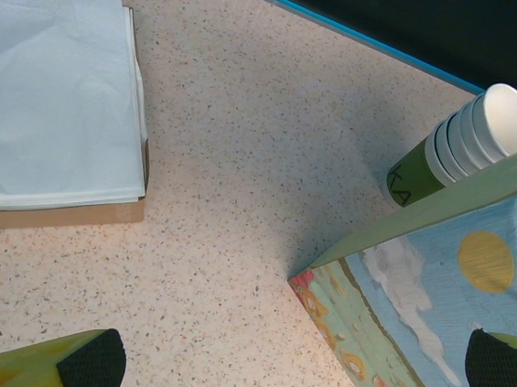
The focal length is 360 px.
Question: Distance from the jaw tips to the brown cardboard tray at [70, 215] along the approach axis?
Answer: 19.3 cm

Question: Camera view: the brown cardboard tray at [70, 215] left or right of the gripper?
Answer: left

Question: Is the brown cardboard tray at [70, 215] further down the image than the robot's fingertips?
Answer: no

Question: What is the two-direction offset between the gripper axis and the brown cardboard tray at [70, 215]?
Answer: left: 18.8 cm / down: 5.8 cm

